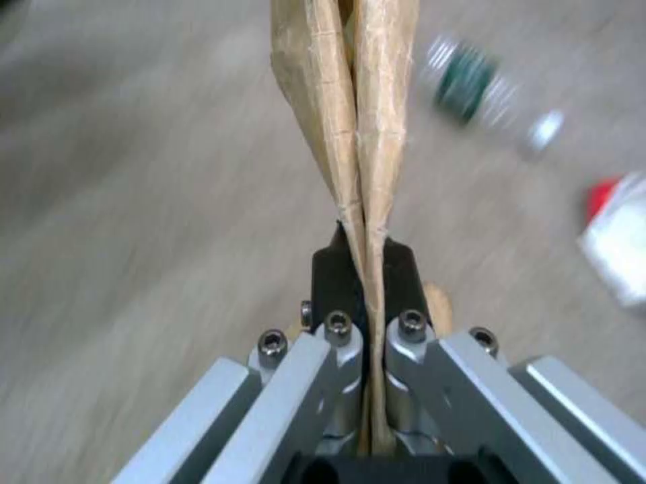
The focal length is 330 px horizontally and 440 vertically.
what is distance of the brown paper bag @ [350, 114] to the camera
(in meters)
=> Looks like 0.118 meters.
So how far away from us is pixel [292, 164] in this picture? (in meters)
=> About 0.402 meters.
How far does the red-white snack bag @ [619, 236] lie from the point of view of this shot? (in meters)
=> I'd say 0.342 meters.
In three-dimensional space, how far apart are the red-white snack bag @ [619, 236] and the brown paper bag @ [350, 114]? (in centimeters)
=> Roughly 37.4 centimeters.
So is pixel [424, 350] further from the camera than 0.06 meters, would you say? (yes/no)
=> Yes
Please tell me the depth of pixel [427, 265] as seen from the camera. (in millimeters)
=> It's roughly 348 millimeters from the lens.
